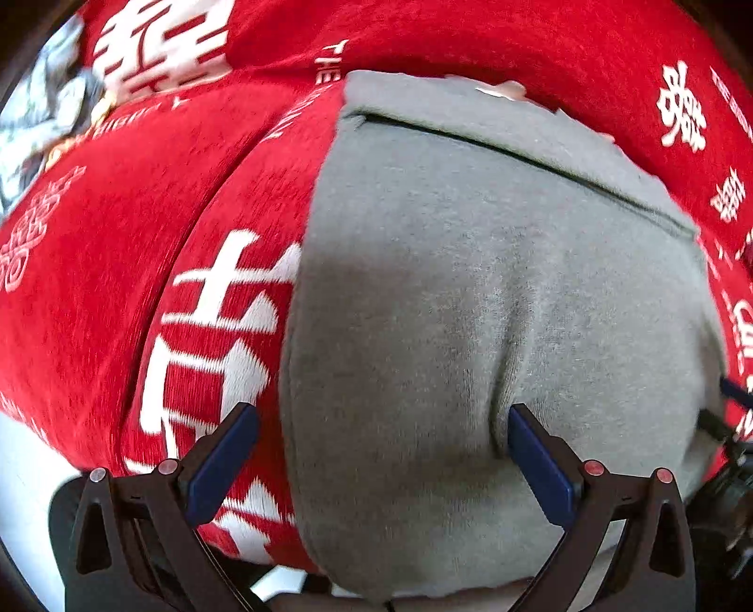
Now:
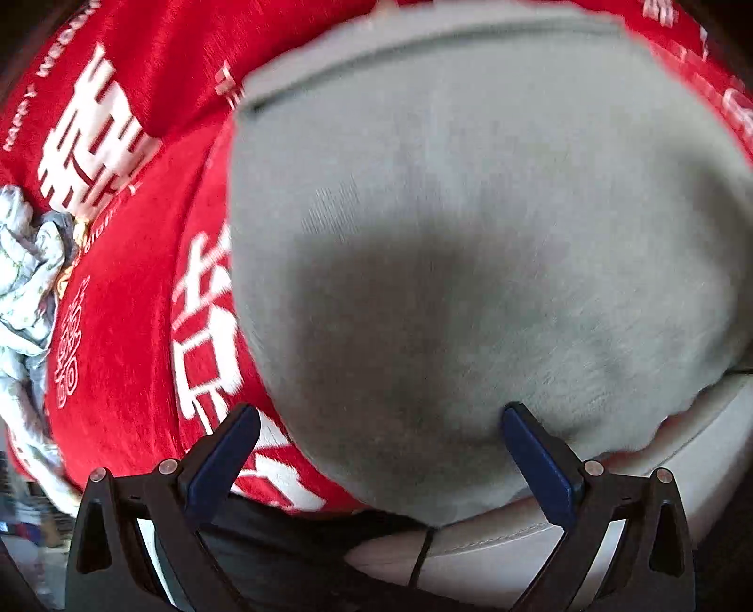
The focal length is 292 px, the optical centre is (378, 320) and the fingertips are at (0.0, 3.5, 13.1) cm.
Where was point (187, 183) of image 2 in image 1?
[238, 140]
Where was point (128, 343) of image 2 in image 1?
[94, 288]
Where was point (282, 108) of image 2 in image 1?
[392, 134]
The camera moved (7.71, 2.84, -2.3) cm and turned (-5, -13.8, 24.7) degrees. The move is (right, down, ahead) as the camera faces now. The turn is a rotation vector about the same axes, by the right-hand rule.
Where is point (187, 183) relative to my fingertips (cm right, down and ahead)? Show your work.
Same point in image 1: (238, 140)
Lens distortion: too large to triangulate
Depth ≈ 22.0 cm
Right of the camera ≈ -19.0 cm
Down from the camera ≈ -13.6 cm
From the fingertips = (right, down, depth) - fingertips = (-19.0, -13.6, 22.0) - (0.0, 3.5, 13.1) = (-19.0, -17.1, 8.9) cm
Between the fingers? no
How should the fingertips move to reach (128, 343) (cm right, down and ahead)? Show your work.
Same point in image 1: (94, 288)
Lens distortion: too large to triangulate
Depth ≈ 18.2 cm
Right of the camera ≈ -21.6 cm
Down from the camera ≈ 2.0 cm
From the fingertips = (right, down, depth) - fingertips = (-21.6, 2.0, 18.2) - (0.0, 3.5, 13.1) = (-21.6, -1.5, 5.1) cm
Between the fingers? no
